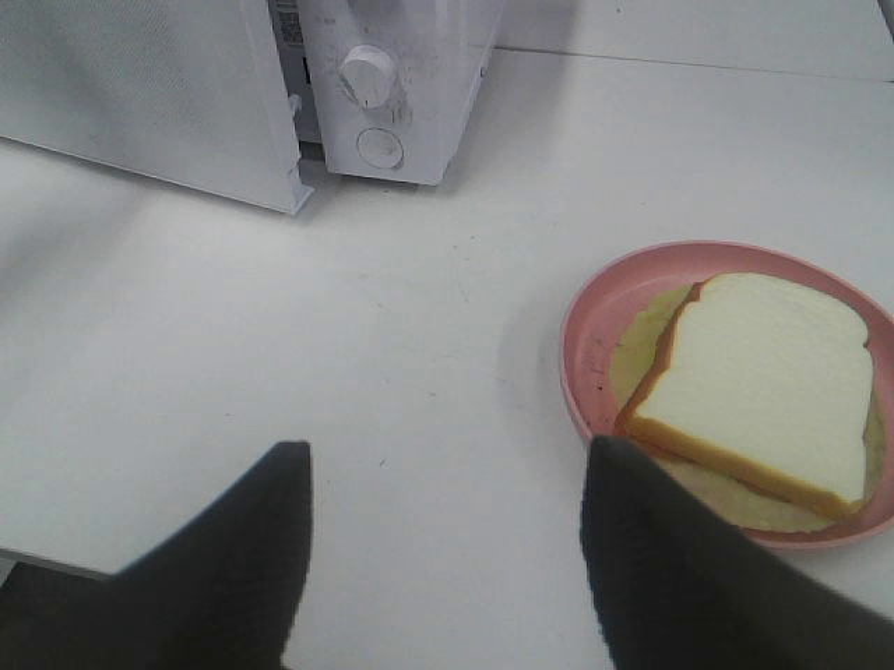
Input: my fingertips and the pink plate at column 595, row 327: how far apart?
Output: 343 millimetres.
